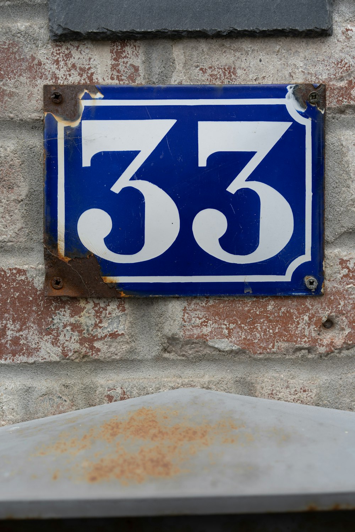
- camera-to-white digit 3 at (151,193) distance (cm): 31.2
- line length the rusted metal plate at (184,190) to the number 33 at (164,203) (cm): 1.4
- the rusted metal plate at (184,190) camera depth (cm): 31.2
- viewer distance to the number 33 at (164,203) (cm): 31.2
